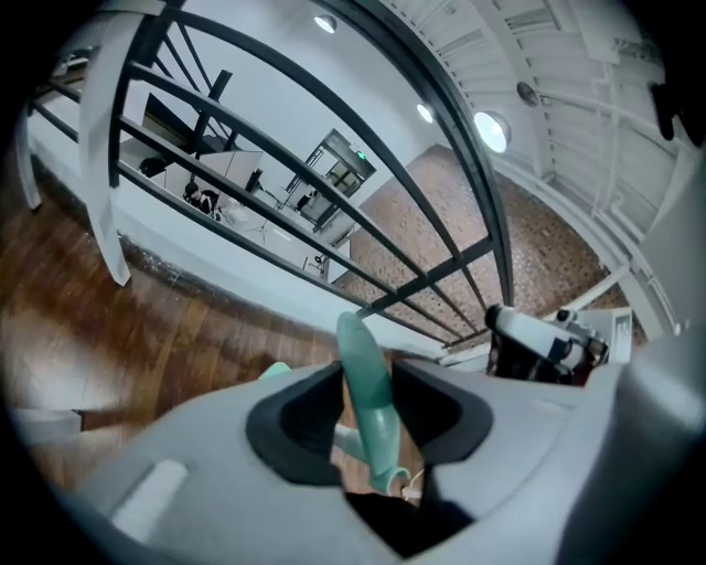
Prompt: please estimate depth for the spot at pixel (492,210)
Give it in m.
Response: Roughly 0.44 m

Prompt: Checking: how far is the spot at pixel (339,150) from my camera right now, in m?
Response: Roughly 3.80 m

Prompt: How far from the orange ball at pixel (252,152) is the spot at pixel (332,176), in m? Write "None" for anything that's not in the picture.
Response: None

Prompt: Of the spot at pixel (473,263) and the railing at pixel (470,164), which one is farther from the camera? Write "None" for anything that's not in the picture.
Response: The spot at pixel (473,263)

